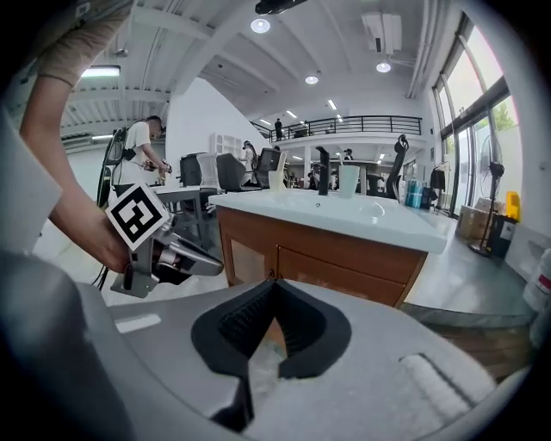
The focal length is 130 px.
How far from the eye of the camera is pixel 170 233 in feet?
0.475

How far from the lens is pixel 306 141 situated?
197.16 inches

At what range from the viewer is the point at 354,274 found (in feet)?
0.689

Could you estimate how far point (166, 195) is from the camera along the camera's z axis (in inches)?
35.15

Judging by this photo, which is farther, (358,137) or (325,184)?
(358,137)

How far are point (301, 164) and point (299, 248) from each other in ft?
19.361

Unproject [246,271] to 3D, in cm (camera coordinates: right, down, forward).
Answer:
(-9.8, 19.0, 43.2)

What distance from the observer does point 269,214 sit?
265 millimetres

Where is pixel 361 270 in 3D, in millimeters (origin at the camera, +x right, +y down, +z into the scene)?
(155, 96, 200)

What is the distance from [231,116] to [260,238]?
4330 mm

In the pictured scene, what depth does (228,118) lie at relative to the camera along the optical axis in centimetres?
310.9

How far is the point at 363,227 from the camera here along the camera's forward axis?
0.162 m

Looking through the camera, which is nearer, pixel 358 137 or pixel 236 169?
pixel 236 169

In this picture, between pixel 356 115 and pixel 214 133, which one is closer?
pixel 214 133

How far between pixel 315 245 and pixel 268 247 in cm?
12.9

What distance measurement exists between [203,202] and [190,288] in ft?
4.482

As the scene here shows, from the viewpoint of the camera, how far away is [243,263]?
43.1 cm
